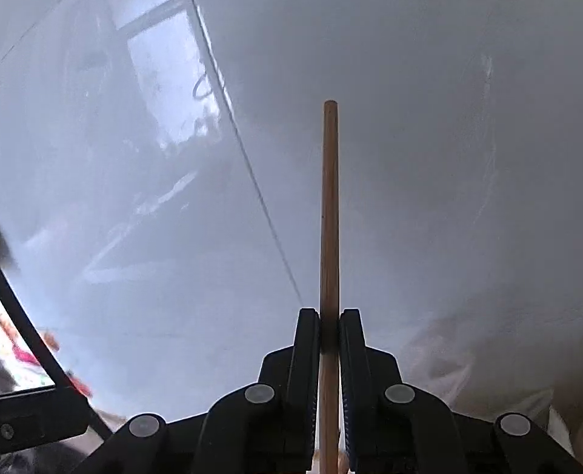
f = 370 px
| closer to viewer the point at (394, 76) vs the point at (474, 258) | The point at (394, 76). |
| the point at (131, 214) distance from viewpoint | 9.6 in. |
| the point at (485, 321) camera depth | 8.1 in. |
